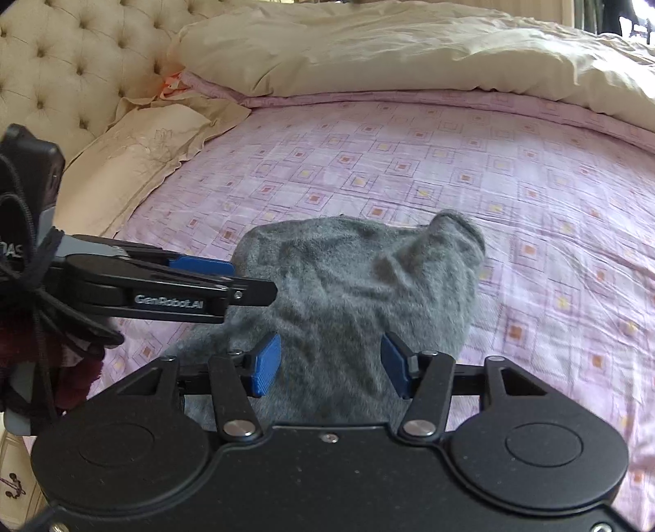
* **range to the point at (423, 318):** 8 in
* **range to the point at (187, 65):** 24 in
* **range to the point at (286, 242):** 11 in
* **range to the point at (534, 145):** 13 in
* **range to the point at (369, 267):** 10 in
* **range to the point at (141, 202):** 21 in
